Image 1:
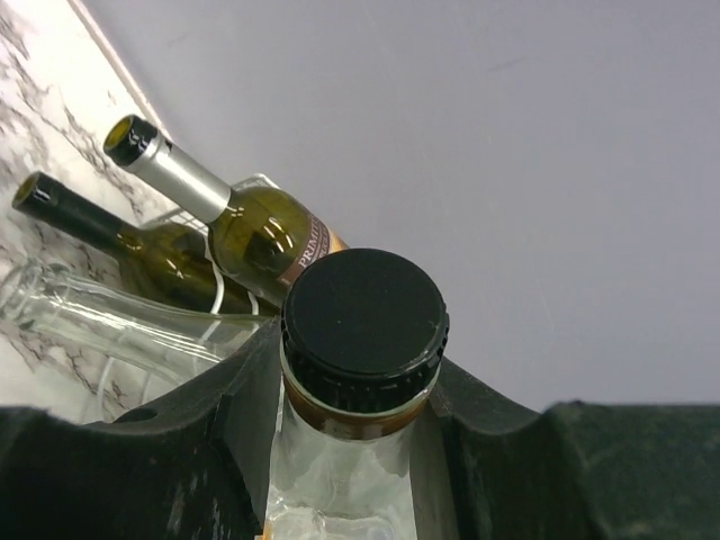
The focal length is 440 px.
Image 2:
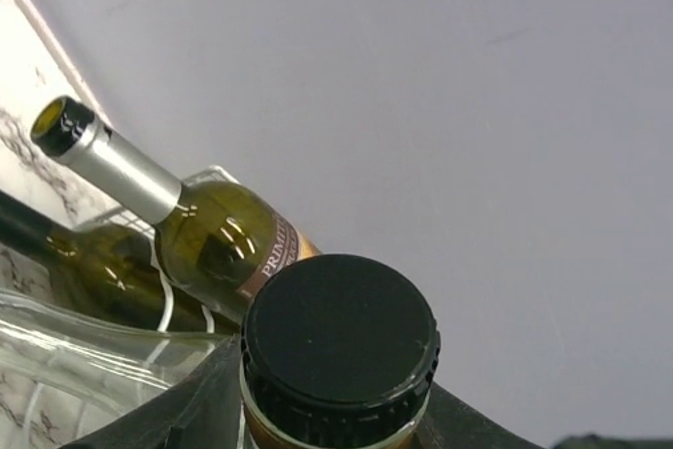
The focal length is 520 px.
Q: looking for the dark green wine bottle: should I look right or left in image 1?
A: Left
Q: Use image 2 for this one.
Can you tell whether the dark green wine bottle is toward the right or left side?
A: Left
